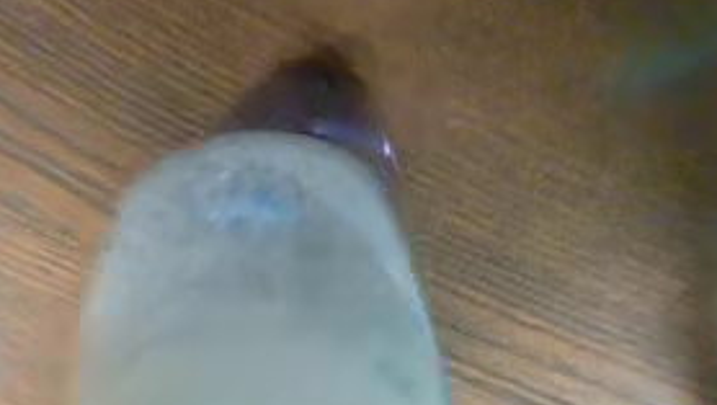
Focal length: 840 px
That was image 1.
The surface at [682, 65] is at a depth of 19 cm.
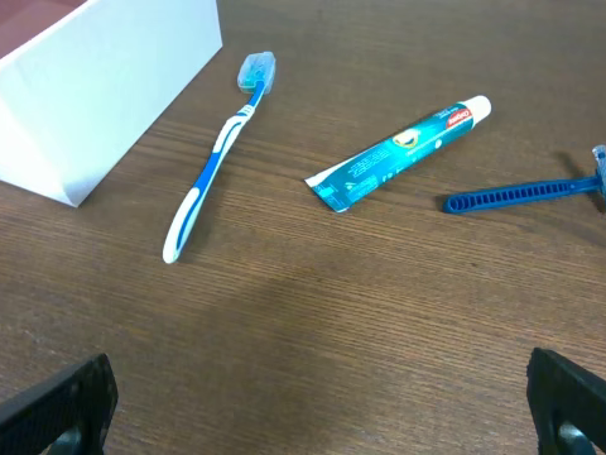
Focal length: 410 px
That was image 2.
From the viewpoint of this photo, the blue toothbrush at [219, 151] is 26 cm away.
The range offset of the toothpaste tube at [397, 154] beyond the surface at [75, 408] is 18 cm.
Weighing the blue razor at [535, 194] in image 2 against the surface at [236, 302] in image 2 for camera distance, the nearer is the surface at [236, 302] in image 2.
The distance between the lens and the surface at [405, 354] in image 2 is 20 cm.
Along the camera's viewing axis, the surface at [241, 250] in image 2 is 24 cm out.
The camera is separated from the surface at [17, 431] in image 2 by 7 cm.
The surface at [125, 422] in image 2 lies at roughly 18 cm from the camera.
